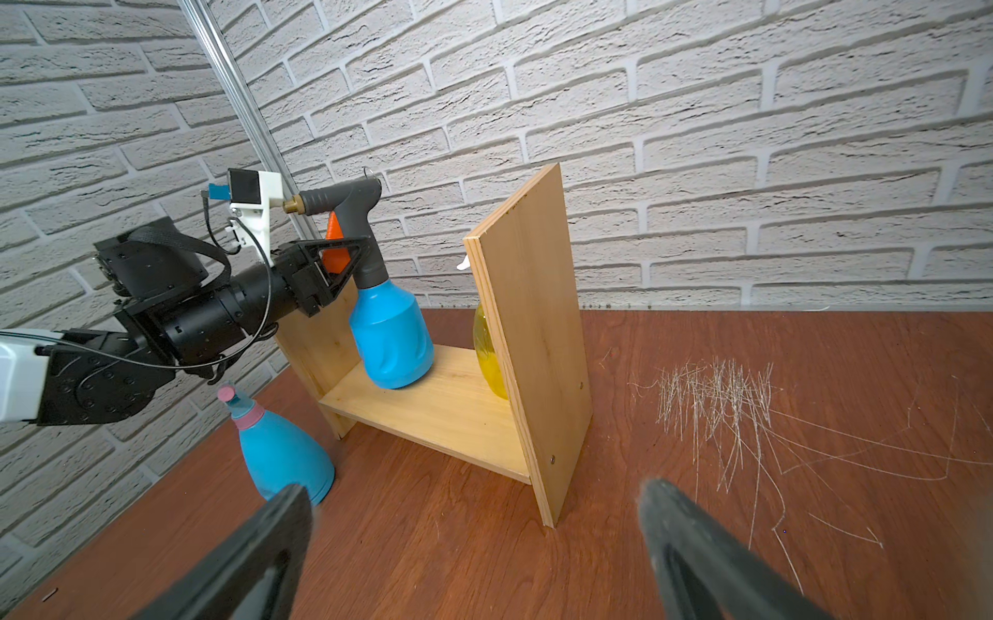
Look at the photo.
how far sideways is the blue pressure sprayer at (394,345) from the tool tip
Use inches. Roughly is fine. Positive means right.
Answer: -5
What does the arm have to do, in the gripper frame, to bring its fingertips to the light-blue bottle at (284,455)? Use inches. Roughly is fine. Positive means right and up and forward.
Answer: [-10, -10, 10]
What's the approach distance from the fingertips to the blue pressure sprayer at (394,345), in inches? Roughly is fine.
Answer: 13
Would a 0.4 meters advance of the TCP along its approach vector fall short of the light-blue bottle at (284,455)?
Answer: No
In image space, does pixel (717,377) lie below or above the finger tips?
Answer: Above
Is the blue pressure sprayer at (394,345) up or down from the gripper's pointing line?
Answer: down
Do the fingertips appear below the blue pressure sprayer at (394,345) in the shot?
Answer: Yes
